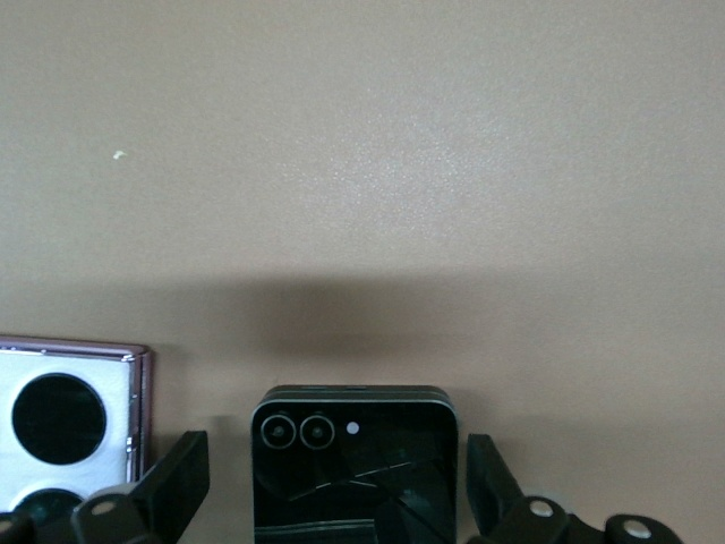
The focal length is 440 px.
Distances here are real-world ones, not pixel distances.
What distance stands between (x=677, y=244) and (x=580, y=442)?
81 mm

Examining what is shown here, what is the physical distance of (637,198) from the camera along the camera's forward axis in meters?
0.16

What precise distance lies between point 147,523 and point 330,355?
0.07m

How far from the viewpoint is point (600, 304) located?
0.522 ft

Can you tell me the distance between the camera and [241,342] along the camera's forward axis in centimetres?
16.2

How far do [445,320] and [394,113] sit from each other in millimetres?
76

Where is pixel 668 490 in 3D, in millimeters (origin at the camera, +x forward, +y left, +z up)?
(164, -114, -80)

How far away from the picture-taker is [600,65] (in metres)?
0.15

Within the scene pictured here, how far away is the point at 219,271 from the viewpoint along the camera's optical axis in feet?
0.52

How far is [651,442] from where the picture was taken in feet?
0.53

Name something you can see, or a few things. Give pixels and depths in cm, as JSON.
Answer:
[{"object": "small squarish black flip phone", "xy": [355, 453], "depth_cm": 15.0}]

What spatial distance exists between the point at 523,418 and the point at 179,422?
0.13 m

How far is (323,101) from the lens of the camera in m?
0.15

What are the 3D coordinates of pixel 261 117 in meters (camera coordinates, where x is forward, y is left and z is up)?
(0.155, 0.037, 0.056)

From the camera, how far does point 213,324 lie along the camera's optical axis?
16.1cm
